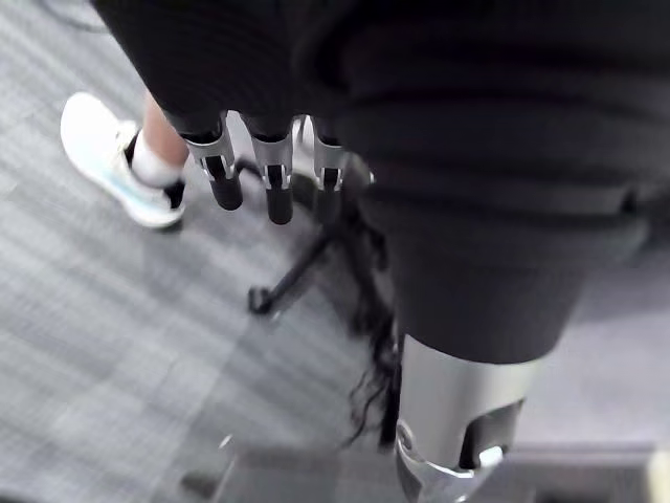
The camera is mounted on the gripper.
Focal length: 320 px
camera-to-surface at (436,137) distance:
5 centimeters
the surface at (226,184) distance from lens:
16 centimeters
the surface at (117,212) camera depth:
59 centimeters
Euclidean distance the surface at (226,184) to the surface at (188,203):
58 centimeters
